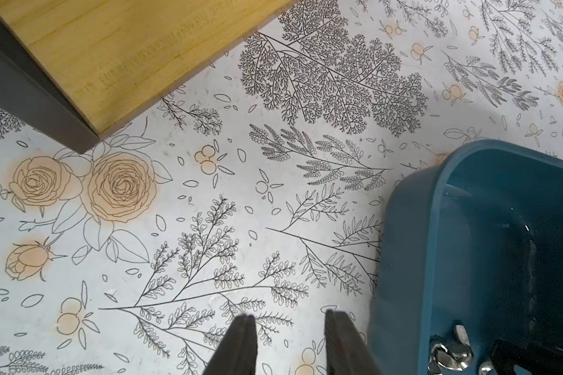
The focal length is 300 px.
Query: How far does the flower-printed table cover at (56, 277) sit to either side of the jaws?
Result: 122 mm to the left.
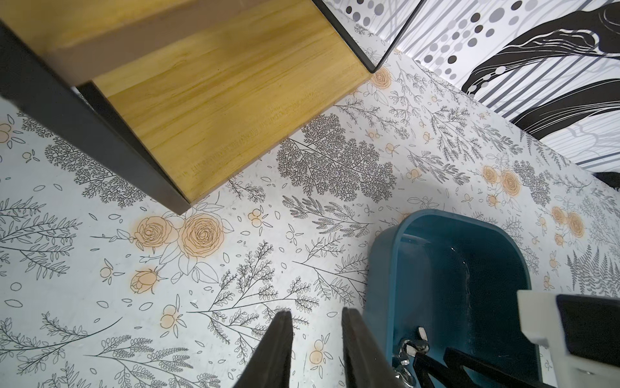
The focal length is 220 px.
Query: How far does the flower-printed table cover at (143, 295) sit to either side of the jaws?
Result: 144 mm to the left.
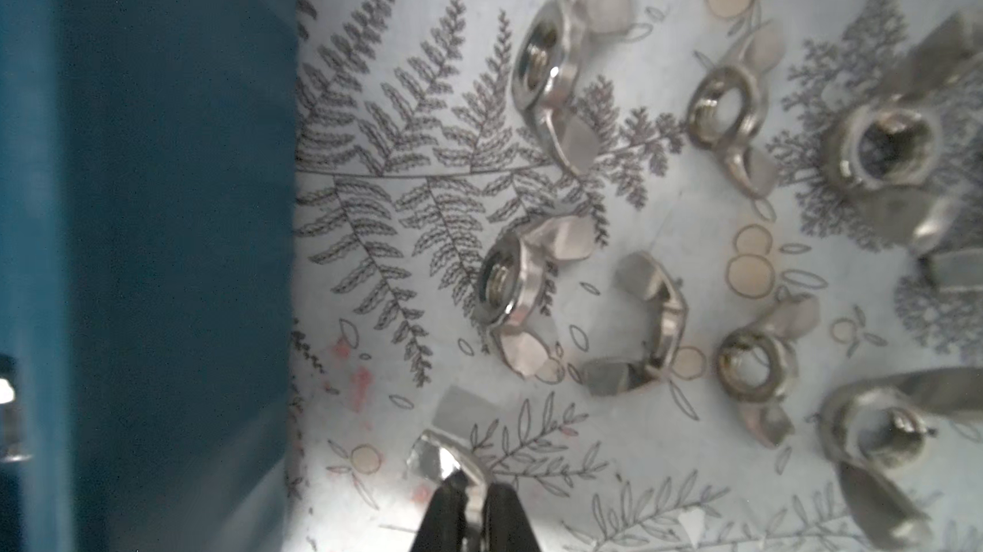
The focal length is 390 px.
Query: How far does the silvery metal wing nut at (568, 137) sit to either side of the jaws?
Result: 20 mm to the right.
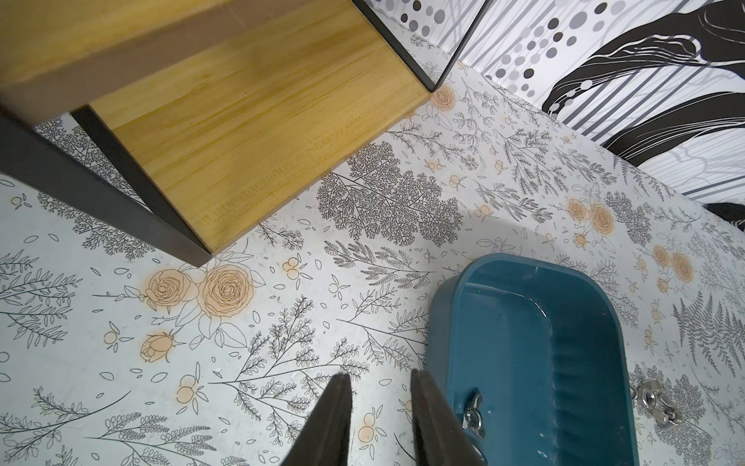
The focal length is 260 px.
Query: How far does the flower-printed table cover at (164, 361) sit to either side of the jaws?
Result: 152 mm to the left.
